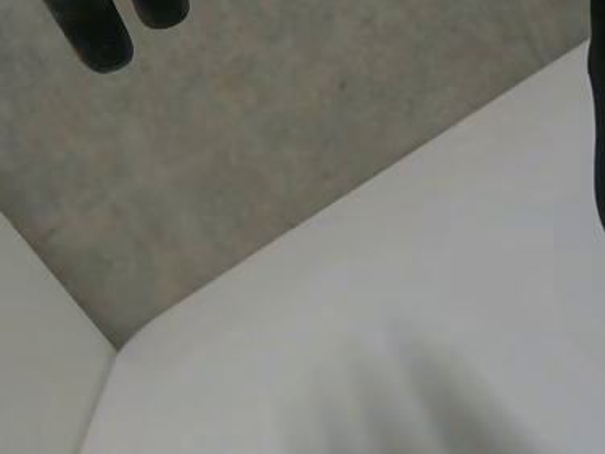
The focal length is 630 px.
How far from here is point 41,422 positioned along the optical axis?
50.1 centimetres

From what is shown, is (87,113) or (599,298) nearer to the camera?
(599,298)

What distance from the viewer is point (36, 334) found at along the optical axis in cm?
56.7

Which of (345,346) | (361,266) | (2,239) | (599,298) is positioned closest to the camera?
(599,298)

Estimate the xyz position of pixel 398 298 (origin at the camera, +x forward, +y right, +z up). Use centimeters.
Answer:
(42.4, 6.5, -4.8)

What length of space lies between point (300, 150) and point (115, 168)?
0.619 ft

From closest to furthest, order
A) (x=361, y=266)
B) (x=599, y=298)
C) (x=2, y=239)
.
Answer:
(x=599, y=298), (x=361, y=266), (x=2, y=239)

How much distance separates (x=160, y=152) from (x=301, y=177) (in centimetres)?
14.7

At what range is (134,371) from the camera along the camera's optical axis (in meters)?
0.596

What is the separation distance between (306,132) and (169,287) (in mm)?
221

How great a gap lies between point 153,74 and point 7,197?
19.1 cm

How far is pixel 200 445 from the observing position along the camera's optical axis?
0.410 m

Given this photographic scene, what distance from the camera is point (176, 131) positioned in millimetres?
649

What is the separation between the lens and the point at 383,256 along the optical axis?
1.614 ft

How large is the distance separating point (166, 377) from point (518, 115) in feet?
1.309

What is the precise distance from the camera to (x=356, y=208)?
2.046 feet

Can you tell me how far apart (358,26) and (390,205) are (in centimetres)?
19.7

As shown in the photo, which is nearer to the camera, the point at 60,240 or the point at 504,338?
the point at 504,338

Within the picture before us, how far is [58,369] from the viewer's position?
564mm

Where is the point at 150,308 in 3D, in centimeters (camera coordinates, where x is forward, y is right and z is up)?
(69.4, -16.2, -8.7)

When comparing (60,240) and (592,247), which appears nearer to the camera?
(592,247)

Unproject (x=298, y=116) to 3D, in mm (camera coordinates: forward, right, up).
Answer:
(657, -4, 115)

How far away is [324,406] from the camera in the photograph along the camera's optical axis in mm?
366
